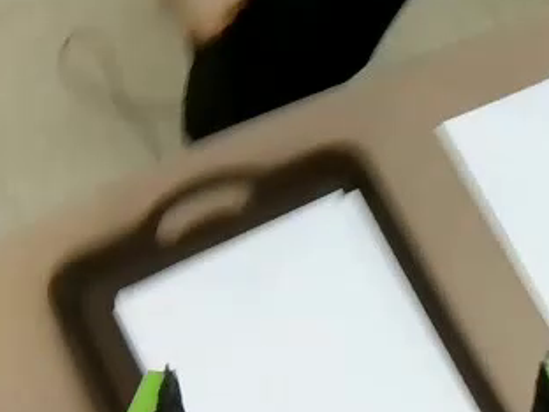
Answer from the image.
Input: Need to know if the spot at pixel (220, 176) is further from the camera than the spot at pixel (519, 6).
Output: No
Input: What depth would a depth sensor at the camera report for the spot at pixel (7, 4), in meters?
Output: 1.59
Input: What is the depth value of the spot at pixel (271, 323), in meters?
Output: 0.51
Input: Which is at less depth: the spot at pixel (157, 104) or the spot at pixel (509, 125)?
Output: spot at pixel (509, 125)
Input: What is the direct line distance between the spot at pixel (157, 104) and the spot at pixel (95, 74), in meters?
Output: 0.18
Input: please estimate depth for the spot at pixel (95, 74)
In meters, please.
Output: 1.56
